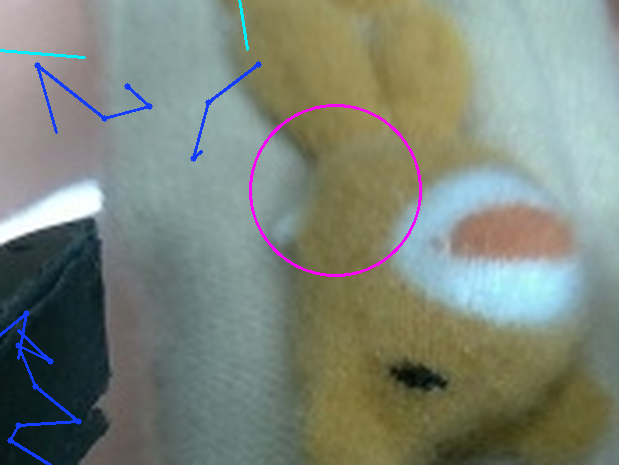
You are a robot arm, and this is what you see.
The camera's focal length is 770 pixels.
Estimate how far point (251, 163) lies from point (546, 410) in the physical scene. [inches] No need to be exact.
2 inches
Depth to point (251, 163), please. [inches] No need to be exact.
It's roughly 4 inches from the lens.
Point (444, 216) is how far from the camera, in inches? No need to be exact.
4 inches.
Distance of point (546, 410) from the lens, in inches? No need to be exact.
4 inches or so.
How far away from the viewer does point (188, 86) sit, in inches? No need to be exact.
4 inches from the camera.
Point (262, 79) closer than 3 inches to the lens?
no
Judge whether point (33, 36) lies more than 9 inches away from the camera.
no
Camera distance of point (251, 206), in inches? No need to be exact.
Roughly 4 inches from the viewpoint.
